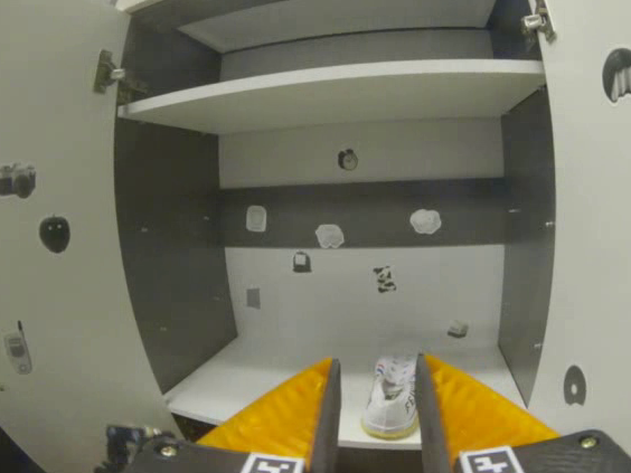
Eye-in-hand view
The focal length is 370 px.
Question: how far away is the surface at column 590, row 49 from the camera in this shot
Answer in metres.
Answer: Estimated at 0.154 m.

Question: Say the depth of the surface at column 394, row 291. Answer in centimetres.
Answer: 60.4 cm, roughly.

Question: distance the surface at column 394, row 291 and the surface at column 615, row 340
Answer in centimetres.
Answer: The distance is about 45.2 cm.

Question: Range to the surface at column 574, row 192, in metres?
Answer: About 0.223 m from the camera.

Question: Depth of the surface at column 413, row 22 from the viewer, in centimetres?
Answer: I'd estimate 48.8 cm.

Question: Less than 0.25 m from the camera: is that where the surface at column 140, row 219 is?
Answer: No.

